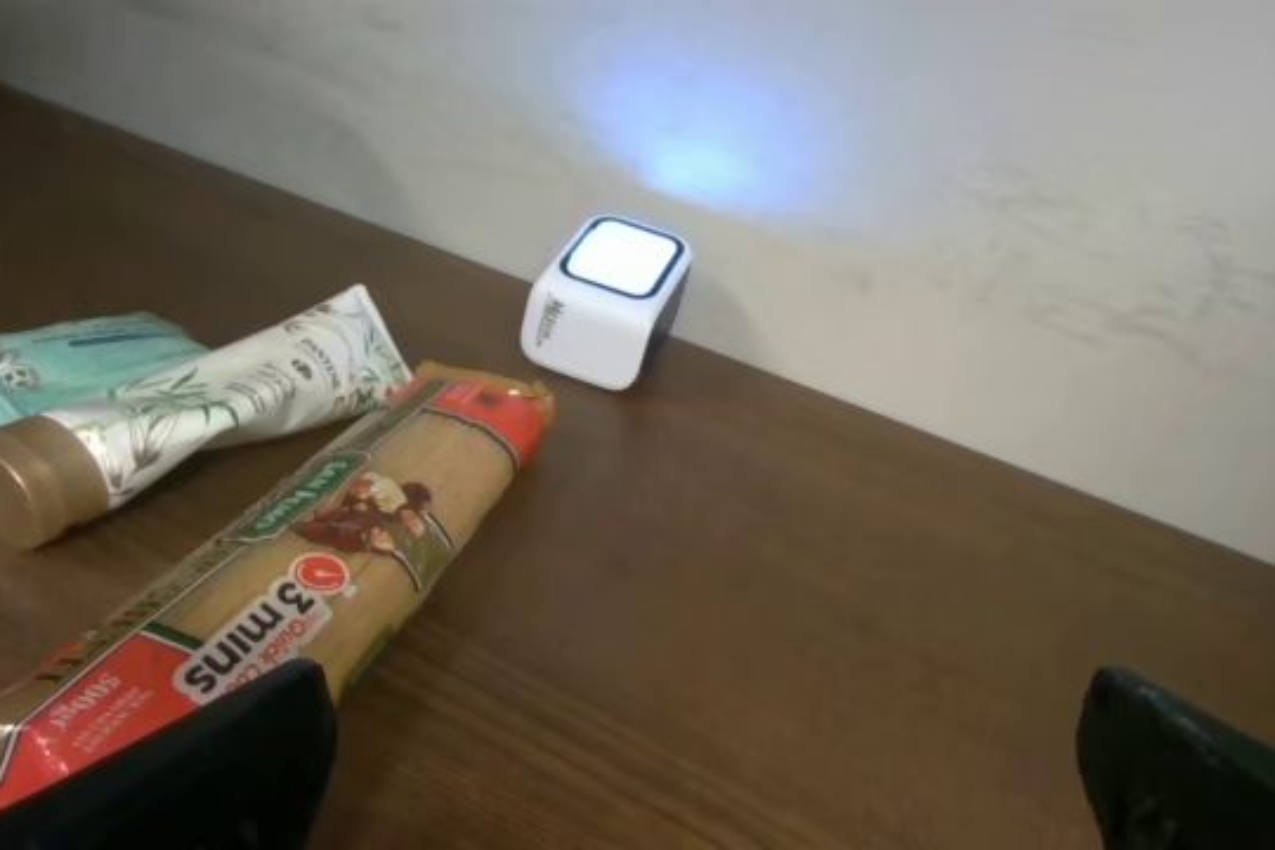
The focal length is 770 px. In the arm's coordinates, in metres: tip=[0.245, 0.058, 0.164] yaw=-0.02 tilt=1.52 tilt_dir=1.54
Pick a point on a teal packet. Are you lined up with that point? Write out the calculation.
Teal packet: at (36, 369)
Going straight down, the gripper lands: below the image
Offset right in the image ≈ -0.283 m
Offset up in the image ≈ 0.246 m
Image right, in the arm's axes = (cos(yaw), sin(yaw)) = (cos(-0.02), sin(-0.02)) = (1.000, -0.020)
Image up, in the arm's axes = (-sin(yaw), cos(yaw)) = (0.020, 1.000)
Move = offset right × image right + offset up × image up = -0.283 × (1.000, -0.020) + 0.246 × (0.020, 1.000) = (-0.278, 0.252) m
New position = tip + move = (0.245, 0.058) + (-0.278, 0.252) = (-0.033, 0.310) m
Length of the move = √((-0.278)² + 0.252²) = 0.375 m
Lined up (within 0.02 m)? 0.375 ≥ 0.02, so no
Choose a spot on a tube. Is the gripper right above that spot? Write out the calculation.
Tube: at (67, 461)
Going straight down, the gripper lands: below the image
Offset right in the image ≈ -0.226 m
Offset up in the image ≈ 0.186 m
Image right, in the arm's axes = (cos(yaw), sin(yaw)) = (cos(-0.02), sin(-0.02)) = (1.000, -0.020)
Image up, in the arm's axes = (-sin(yaw), cos(yaw)) = (0.020, 1.000)
Move = offset right × image right + offset up × image up = -0.226 × (1.000, -0.020) + 0.186 × (0.020, 1.000) = (-0.222, 0.191) m
New position = tip + move = (0.245, 0.058) + (-0.222, 0.191) = (0.023, 0.249) m
Length of the move = √((-0.222)² + 0.191²) = 0.293 m
Lined up (within 0.02 m)? 0.293 ≥ 0.02, so no
